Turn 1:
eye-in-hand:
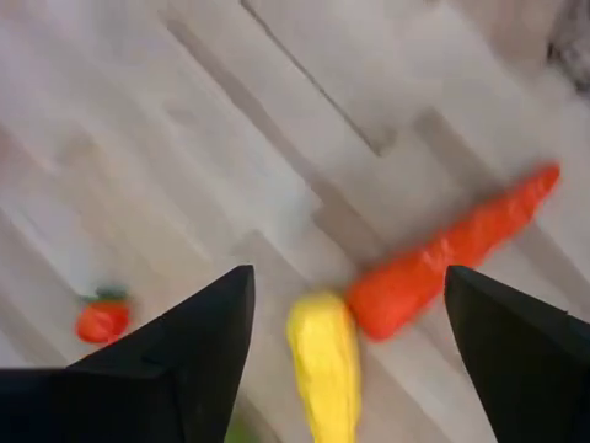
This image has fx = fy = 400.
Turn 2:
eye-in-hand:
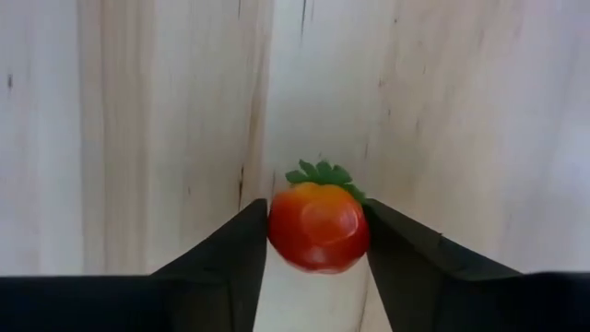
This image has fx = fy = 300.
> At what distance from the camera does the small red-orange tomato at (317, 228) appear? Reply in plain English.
The camera sees the small red-orange tomato at (317, 228) at a depth of 0.086 m.
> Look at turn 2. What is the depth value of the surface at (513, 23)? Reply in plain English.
Looking through the camera, the surface at (513, 23) is about 0.106 m away.
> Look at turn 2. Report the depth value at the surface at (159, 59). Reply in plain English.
Along the camera's viewing axis, the surface at (159, 59) is 0.110 m out.
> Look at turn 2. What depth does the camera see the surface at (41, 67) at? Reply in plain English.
The surface at (41, 67) sits 0.111 m from the camera.
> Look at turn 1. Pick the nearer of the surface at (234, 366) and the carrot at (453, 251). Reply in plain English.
Of the surface at (234, 366) and the carrot at (453, 251), the lower depth value goes to the surface at (234, 366).
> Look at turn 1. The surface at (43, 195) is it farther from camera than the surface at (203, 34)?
yes
